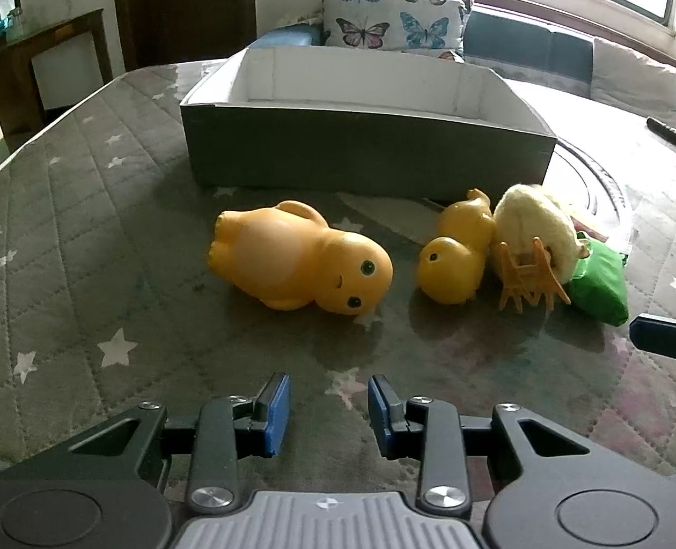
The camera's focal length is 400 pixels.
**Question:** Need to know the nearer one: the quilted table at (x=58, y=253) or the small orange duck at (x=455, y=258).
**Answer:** The small orange duck

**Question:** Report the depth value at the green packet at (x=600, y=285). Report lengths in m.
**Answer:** 0.195 m

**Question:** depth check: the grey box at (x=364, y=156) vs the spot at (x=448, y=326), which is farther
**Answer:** The grey box at (x=364, y=156)

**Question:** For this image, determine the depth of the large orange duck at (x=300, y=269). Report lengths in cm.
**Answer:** 18.3 cm

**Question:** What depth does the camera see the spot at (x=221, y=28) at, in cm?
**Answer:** 192.0 cm

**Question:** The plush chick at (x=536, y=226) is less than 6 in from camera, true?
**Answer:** No

